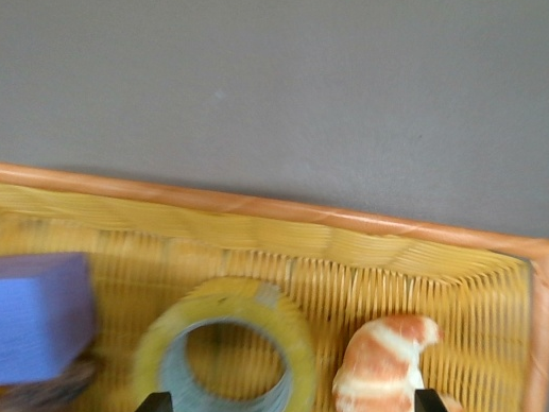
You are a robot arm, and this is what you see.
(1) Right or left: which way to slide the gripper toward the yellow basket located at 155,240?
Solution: left
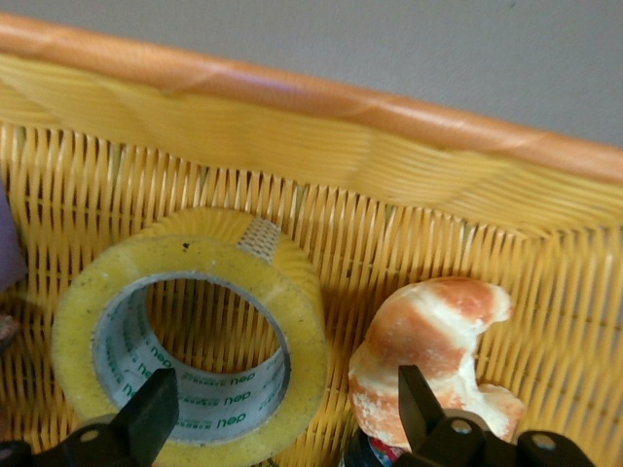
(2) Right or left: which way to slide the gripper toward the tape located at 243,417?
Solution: left
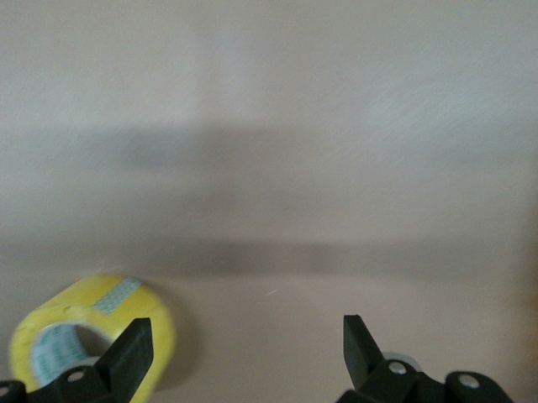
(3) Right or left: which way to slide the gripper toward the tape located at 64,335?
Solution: left
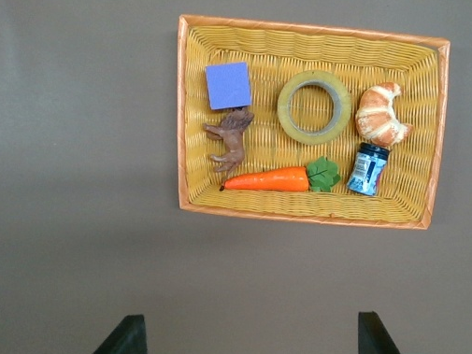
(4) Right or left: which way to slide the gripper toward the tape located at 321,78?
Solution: right
